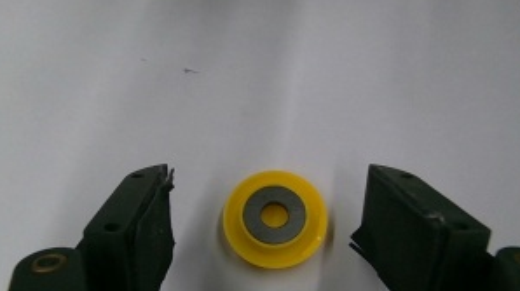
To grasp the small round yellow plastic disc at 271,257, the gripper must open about 2.9 centimeters.
